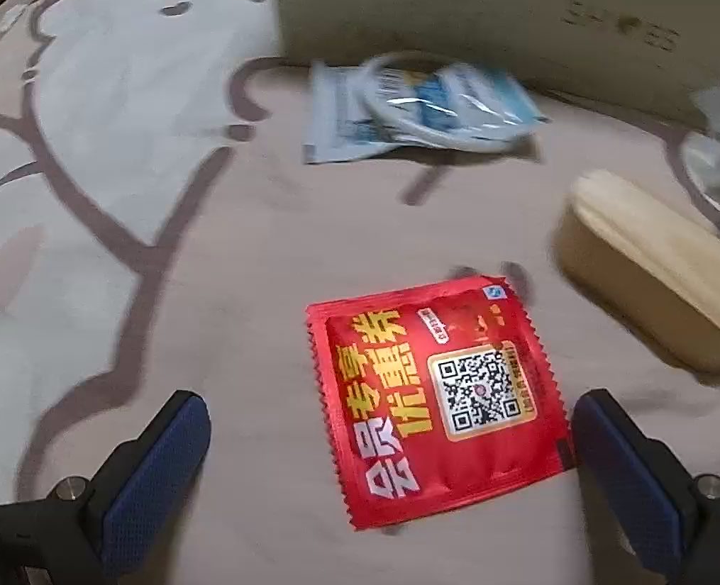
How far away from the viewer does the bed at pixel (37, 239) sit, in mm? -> 146 mm.
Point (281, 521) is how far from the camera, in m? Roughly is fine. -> 0.10 m.
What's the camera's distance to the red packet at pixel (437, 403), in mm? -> 110 mm.
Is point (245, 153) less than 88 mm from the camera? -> No.
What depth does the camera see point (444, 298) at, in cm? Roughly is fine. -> 13 cm.
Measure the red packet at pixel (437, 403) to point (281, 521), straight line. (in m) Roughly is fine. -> 0.05 m.
